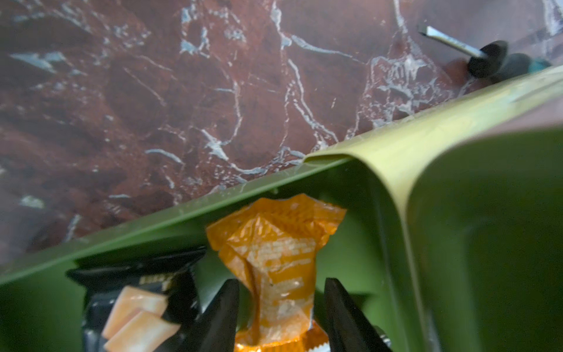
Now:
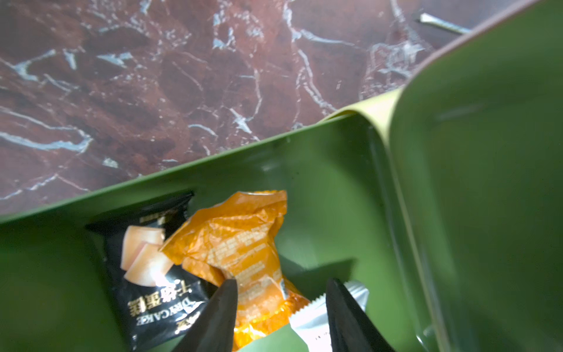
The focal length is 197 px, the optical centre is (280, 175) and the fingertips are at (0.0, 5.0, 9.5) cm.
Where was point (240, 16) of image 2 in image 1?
[216, 13]
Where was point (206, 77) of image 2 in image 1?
[170, 89]
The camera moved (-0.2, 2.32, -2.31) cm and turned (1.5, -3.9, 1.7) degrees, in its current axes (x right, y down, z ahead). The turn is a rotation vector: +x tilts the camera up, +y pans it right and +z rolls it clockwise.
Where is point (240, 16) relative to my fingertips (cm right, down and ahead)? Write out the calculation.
In image 1: (216, 13)
Lens distortion: small, but non-square pixels can throw off triangulation
Depth: about 13.6 cm
Right of the camera: about -2.8 cm
Down from the camera: about -10.3 cm
Offset = (right, down, depth) - fingertips = (-2.8, -10.3, 13.6) - (0.0, 5.0, 9.5) = (-2.8, -15.3, 4.1) cm
Is that point where the fingertips would close? no
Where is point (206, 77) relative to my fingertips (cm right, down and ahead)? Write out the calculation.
In image 1: (170, 89)
Lens distortion: small, but non-square pixels can throw off triangulation
Depth: about 13.0 cm
Right of the camera: about -4.9 cm
Down from the camera: about -6.0 cm
Offset = (right, down, depth) - fingertips = (-4.9, -6.0, 13.0) - (0.0, 5.0, 9.5) = (-4.9, -11.0, 3.5) cm
Is that point where the fingertips would close? no
